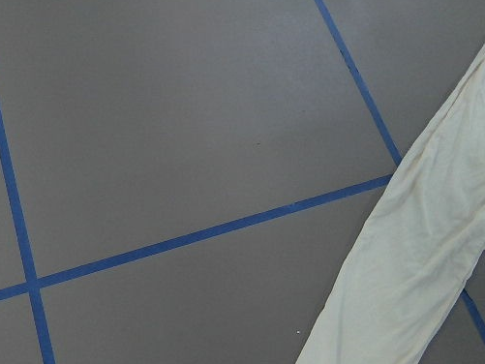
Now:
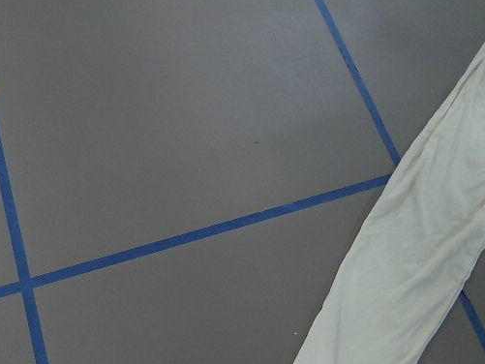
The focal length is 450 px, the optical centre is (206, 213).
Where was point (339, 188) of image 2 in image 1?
[341, 188]
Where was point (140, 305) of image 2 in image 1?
[145, 305]
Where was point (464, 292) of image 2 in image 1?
[466, 291]
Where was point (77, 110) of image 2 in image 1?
[82, 114]
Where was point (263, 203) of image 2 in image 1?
[266, 204]
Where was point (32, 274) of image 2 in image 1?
[39, 275]
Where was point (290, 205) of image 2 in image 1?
[293, 206]
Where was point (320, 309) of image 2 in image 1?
[323, 308]
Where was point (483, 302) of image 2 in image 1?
out of view
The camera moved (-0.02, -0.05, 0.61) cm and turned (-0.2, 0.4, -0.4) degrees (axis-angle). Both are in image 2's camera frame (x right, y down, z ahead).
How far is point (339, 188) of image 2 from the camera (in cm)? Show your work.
Match in image 1: (341, 188)
Lens distortion: small
Without the rotation = (341, 188) rotated by (0.2, -0.4, 0.4) degrees = (338, 187)
Parallax in x = 338 − 339 = -1 px, too small to triangulate
Estimated depth ≈ 47.4 cm
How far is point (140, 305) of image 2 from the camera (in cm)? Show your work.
Match in image 1: (145, 305)
Lens distortion: small
Without the rotation = (145, 305) rotated by (0.2, -0.4, 0.4) degrees = (141, 303)
Parallax in y = 303 − 305 = -2 px, too small to triangulate
Estimated depth ≈ 41.8 cm
